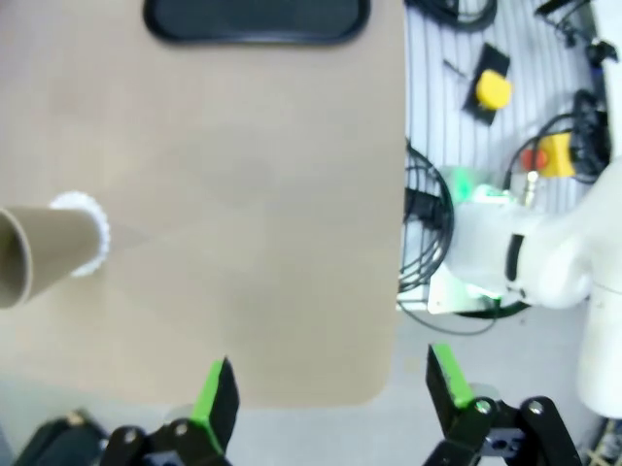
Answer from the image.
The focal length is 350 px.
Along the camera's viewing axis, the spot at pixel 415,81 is 0.513 m out.
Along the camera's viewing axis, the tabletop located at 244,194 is 0.372 m out.
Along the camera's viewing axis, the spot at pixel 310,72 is 0.361 m out.
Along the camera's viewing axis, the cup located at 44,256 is 0.226 m out.
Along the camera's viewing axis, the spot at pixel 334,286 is 0.396 m out.
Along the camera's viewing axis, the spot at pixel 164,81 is 0.344 m out.
